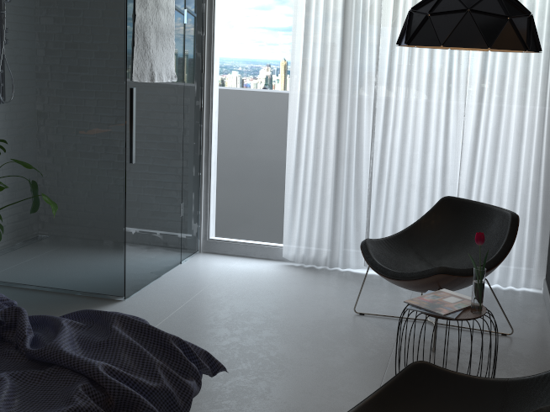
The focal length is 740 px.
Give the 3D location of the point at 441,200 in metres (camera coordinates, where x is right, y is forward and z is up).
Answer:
(1.04, 4.56, 0.03)

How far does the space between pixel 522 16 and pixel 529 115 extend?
2.07 m

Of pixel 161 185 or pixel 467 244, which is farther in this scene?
pixel 161 185

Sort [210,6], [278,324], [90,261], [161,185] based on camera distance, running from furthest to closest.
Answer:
[210,6]
[161,185]
[90,261]
[278,324]

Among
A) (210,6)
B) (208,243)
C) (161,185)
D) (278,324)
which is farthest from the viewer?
(208,243)

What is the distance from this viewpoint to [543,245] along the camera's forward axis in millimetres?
4900

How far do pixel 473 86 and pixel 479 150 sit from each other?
0.44 meters

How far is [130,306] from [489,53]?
2793 millimetres

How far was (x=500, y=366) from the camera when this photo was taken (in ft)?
12.3

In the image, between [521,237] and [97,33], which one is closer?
[97,33]

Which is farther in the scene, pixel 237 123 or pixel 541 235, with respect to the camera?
pixel 237 123

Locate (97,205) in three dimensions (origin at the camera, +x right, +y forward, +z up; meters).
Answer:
(-1.05, 4.50, 0.00)

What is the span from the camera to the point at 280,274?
518 centimetres

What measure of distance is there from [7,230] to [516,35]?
330 cm

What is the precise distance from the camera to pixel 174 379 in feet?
7.66

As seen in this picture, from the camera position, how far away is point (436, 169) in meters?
5.01

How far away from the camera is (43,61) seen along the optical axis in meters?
4.42

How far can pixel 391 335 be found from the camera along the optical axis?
4.11 m

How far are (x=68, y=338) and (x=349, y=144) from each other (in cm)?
314

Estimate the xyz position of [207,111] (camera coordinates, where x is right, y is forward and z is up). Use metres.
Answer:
(-0.49, 5.47, 0.69)

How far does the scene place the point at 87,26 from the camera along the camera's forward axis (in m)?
4.30

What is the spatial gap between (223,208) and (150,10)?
1702 millimetres

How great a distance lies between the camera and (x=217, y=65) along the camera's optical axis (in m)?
5.44
